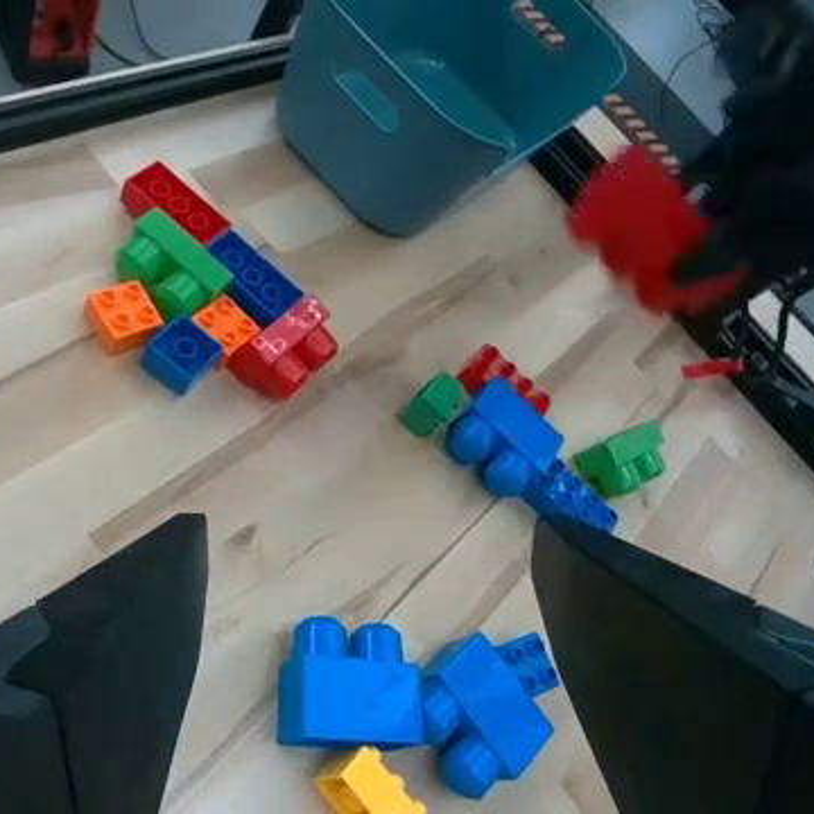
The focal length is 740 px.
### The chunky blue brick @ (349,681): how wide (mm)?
about 69 mm

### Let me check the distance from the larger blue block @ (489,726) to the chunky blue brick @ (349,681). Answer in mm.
about 81 mm

